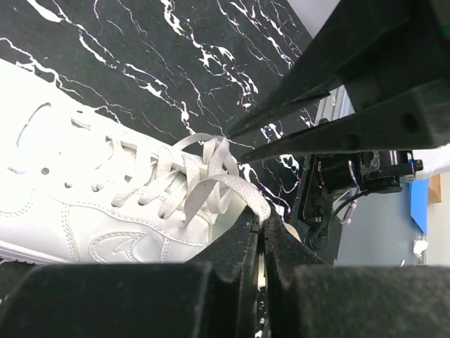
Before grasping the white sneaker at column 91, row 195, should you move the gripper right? Nope
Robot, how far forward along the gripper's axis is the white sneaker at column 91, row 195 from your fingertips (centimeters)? 1.5
